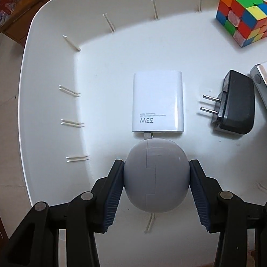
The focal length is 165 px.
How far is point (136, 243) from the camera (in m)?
0.10
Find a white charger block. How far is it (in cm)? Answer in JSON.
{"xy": [158, 102], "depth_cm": 14.0}
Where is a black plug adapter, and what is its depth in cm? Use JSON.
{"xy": [235, 103], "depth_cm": 13.4}
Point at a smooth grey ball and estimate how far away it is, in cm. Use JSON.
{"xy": [156, 175], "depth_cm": 10.1}
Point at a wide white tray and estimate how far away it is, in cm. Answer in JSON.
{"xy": [52, 31], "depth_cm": 13.7}
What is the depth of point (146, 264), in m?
0.08
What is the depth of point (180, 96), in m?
0.14
